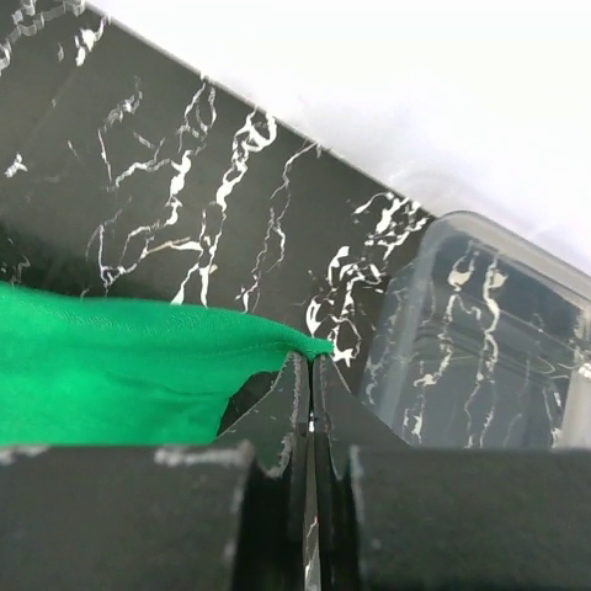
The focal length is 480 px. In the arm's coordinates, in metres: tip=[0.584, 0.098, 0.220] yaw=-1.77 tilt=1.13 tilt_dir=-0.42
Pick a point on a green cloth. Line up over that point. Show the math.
Green cloth: pixel (22, 366)
Where the gripper would land: (197, 385)
Gap right in the picture ≈ -0.101 m
Gap up in the picture ≈ 0.010 m
Picture right, in the arm's axes = (cos(yaw), sin(yaw)) = (cos(-1.77), sin(-1.77)) = (-0.198, -0.980)
Picture up, in the arm's axes = (-sin(yaw), cos(yaw)) = (0.980, -0.198)
Move = gap right · picture right + gap up · picture up = -0.101 · (-0.198, -0.980) + 0.010 · (0.980, -0.198) = (0.030, 0.097) m
Goal = tip + move = (0.584, 0.098) + (0.030, 0.097) = (0.614, 0.195) m
Length of the move = √(0.030² + 0.097²) = 0.102 m
Lined up already (within 0.02 m)? 0.102 ≥ 0.02, so no
